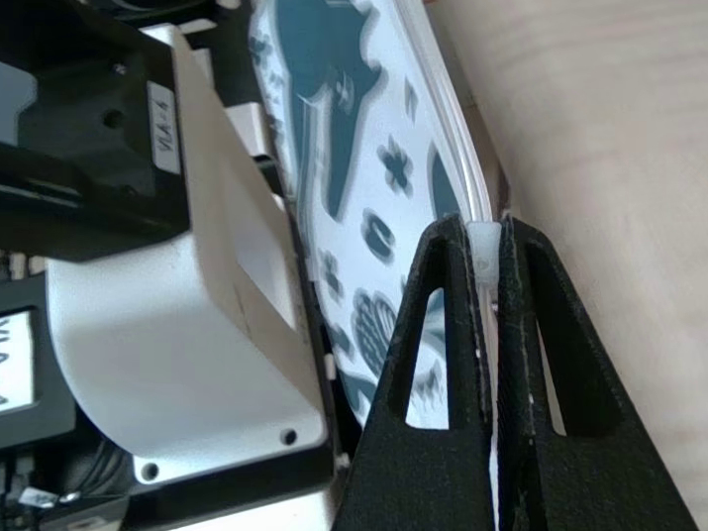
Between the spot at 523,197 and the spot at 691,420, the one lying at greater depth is the spot at 523,197.
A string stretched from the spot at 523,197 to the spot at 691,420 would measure 12.8 cm.
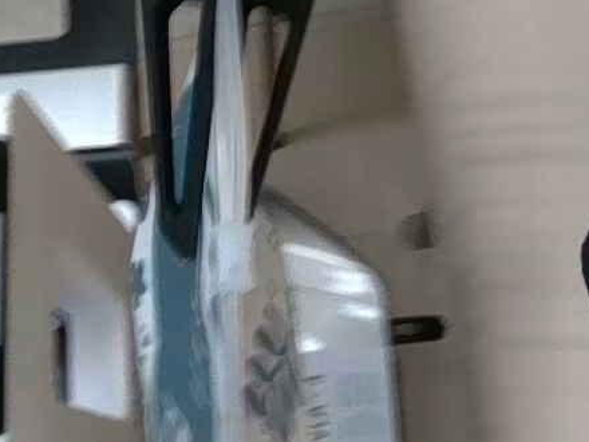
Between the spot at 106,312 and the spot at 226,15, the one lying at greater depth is the spot at 106,312.
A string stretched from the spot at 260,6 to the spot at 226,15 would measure 1.8 cm.
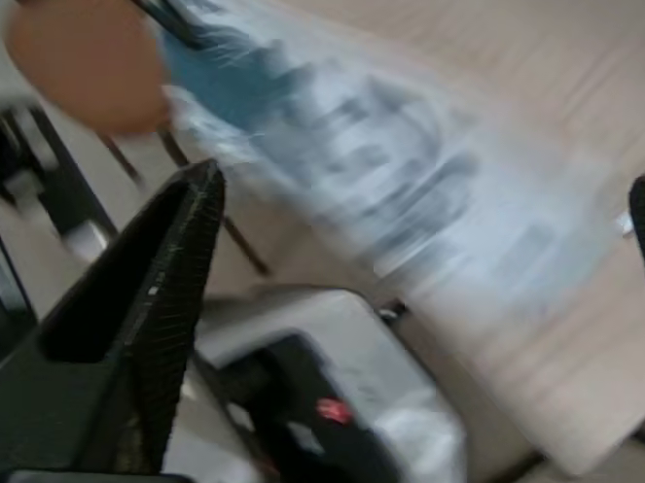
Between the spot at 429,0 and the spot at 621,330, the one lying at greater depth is the spot at 429,0.
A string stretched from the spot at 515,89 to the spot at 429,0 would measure 10.3 cm.
